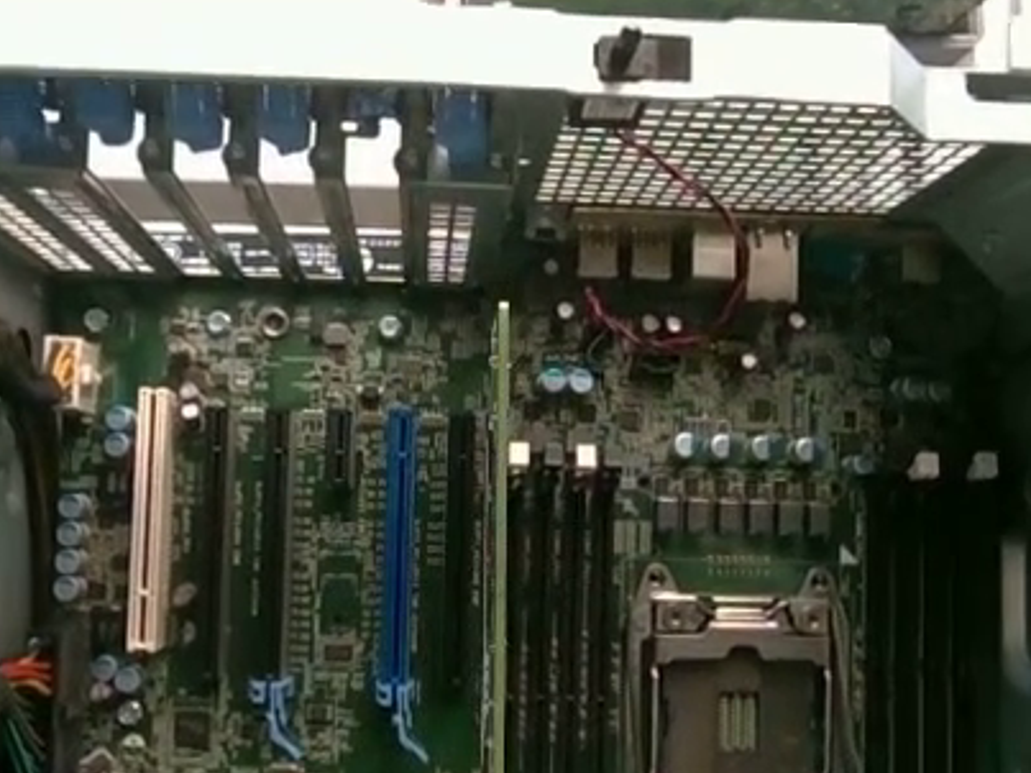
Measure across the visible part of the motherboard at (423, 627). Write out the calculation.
Physical size: about 28.9 cm
Opposite edges: (91, 634), (948, 617)
Size in the image = sqrt((948 - 91)^2 + (634 - 617)^2) = 857 px
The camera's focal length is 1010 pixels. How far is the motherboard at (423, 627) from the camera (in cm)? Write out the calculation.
Depth = focal length * physical size / size in the image = 1010 * 28.9 / 857 = 34.1 cm
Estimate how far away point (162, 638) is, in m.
0.332
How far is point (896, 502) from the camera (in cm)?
34.4
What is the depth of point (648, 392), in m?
0.347
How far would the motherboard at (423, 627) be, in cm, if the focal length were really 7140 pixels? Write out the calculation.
Depth = focal length * physical size / size in the image = 7140 * 28.9 / 857 = 240.8 cm
